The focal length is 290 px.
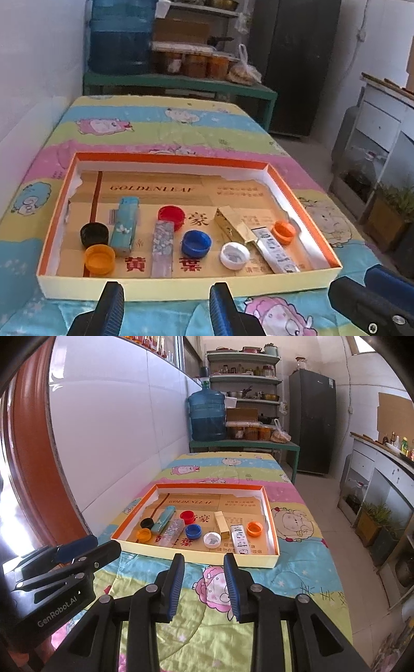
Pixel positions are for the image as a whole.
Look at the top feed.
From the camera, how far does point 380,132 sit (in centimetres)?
131.4

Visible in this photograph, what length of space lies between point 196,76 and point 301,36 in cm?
130.5

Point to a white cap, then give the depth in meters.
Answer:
[235, 255], 0.297 meters

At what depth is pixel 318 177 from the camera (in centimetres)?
185.0

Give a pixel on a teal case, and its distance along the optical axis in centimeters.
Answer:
[124,228], 28.3 centimeters

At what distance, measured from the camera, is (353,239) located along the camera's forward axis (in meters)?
0.377

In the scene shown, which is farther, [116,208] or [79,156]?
[79,156]

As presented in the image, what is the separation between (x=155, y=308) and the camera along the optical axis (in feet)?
0.720

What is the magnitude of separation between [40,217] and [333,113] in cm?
246.5

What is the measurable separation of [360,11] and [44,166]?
2.544m

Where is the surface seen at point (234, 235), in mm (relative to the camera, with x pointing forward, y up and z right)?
(316, -75, 32)

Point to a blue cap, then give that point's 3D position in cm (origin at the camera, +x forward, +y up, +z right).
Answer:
(196,244), at (29.9, -8.2, -1.1)

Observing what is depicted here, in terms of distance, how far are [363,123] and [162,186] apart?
144.8cm

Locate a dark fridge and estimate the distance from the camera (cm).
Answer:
[299, 47], 204.3 cm

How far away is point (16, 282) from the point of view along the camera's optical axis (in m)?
0.205

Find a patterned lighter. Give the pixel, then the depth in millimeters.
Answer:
(163, 246), 263 millimeters

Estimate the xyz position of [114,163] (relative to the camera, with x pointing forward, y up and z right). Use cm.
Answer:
(39.7, 0.9, -13.3)

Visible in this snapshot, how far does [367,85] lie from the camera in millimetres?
1370

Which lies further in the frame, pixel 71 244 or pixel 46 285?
pixel 71 244

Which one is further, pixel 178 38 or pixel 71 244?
pixel 178 38

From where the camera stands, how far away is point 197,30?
1177 millimetres

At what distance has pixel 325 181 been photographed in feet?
5.933

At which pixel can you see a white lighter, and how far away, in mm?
(276, 253), 299 mm
